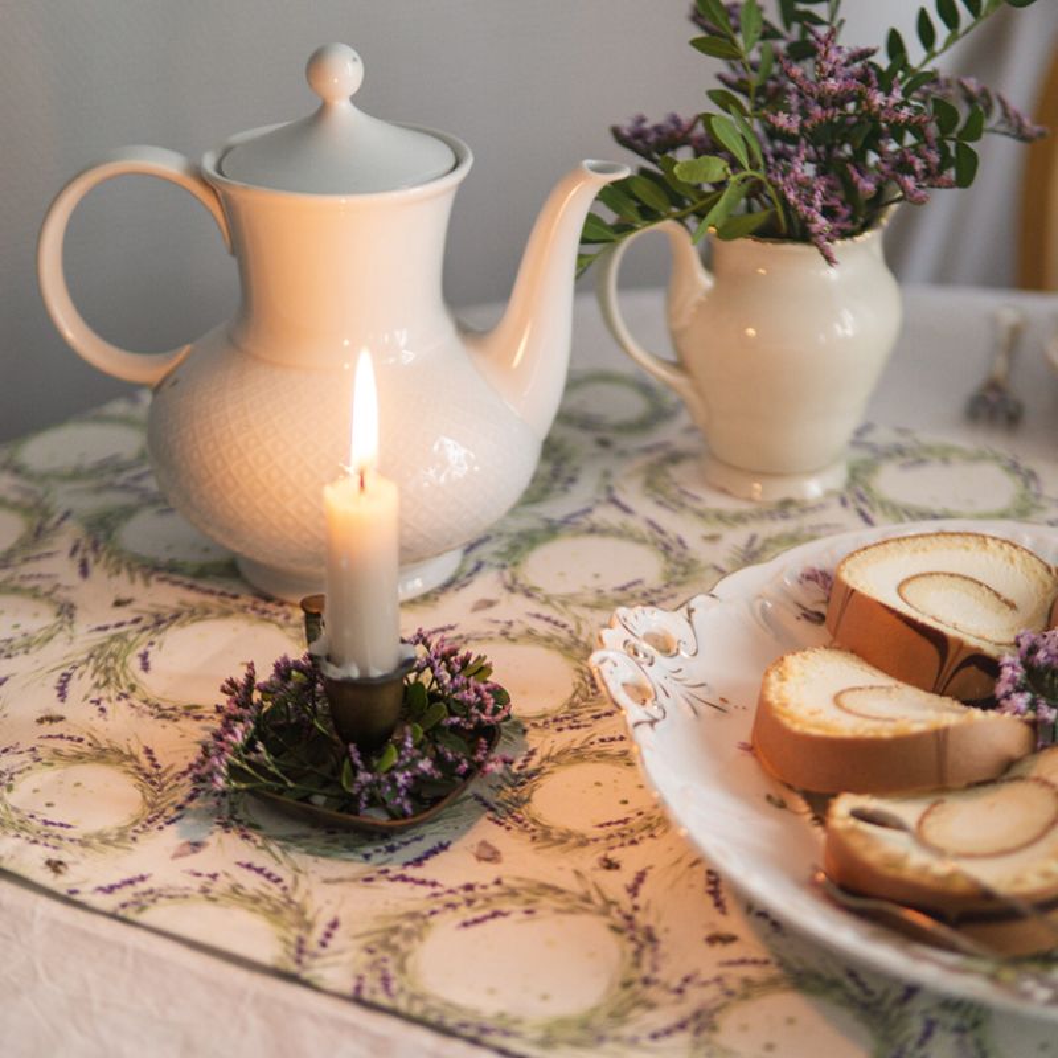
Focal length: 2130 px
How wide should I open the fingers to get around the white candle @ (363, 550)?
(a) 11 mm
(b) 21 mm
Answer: b
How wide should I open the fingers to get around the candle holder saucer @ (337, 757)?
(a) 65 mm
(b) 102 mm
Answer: b
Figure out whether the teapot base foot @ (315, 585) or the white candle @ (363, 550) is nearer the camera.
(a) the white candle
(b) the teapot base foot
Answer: a
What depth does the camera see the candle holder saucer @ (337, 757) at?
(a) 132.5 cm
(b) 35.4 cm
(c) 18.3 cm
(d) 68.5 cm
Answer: d
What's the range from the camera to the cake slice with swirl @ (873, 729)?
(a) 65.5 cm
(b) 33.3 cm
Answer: a
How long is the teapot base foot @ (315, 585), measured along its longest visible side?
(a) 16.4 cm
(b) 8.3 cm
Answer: b
